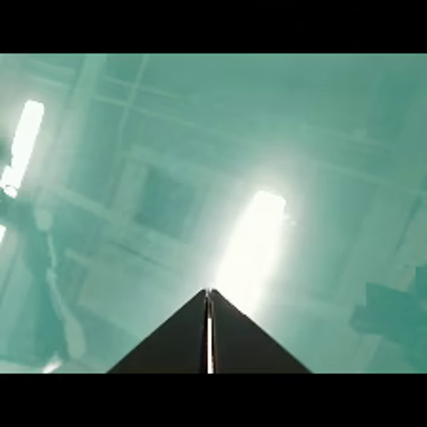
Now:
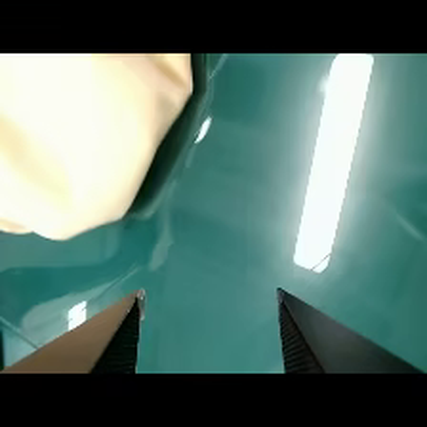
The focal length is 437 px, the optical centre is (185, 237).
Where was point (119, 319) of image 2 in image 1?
on the gripper
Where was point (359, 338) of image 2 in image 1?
on the gripper
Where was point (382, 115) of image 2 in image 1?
[296, 250]
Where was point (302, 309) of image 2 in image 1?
on the gripper
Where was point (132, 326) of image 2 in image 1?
on the gripper
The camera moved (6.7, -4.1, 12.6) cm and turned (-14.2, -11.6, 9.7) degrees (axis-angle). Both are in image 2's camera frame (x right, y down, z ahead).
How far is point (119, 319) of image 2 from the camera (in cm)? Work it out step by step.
Match in image 1: it moves with the camera, so can't triangulate
Depth by eye ≈ 13.9 cm
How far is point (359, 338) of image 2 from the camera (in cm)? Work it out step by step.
Match in image 1: it moves with the camera, so can't triangulate
Depth by eye ≈ 12.0 cm
